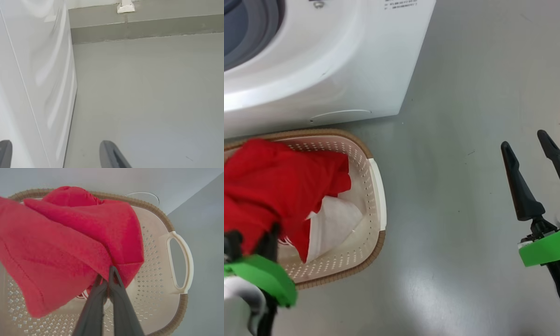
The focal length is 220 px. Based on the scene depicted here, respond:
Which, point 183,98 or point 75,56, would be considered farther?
point 75,56

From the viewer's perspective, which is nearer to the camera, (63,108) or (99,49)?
(63,108)

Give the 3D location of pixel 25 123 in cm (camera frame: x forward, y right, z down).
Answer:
(25.1, -10.4, 4.8)

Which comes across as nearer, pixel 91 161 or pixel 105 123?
pixel 91 161

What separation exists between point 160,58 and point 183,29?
180 mm

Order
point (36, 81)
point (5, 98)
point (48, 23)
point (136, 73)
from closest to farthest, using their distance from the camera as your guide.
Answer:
point (5, 98) < point (36, 81) < point (48, 23) < point (136, 73)

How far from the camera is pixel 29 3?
28.2 cm

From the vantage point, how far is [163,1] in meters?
1.065

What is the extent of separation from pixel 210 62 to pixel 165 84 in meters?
0.194

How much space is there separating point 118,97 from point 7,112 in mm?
478

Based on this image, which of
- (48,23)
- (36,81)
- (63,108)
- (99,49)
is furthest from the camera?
(99,49)

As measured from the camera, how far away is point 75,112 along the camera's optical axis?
61.4cm

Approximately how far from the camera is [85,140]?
53.0 cm

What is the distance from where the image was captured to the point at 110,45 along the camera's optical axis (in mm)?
936

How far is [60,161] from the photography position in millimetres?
432

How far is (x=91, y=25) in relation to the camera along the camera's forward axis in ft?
2.959

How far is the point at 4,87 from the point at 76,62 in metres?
0.638

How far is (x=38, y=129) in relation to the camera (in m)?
0.298

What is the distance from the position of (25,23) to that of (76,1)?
2.542 ft

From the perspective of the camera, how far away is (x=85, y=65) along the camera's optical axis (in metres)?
0.819

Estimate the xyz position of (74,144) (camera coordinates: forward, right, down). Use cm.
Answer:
(51.8, -8.7, 14.7)

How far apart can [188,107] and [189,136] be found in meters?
0.103

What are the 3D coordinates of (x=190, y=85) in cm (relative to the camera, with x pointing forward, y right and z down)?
(71.3, 21.7, 0.8)
